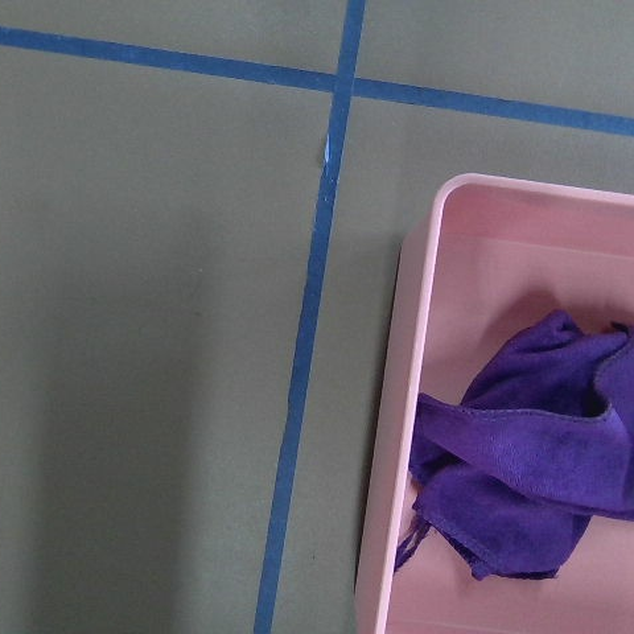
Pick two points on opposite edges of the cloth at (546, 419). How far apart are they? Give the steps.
Actual span ≈ 14.7 cm
Edge pixels: (546, 317), (546, 577)
Apparent span = 577 − 317 = 260 px
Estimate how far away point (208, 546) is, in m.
0.355
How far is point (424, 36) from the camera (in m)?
0.345
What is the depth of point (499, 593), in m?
0.353
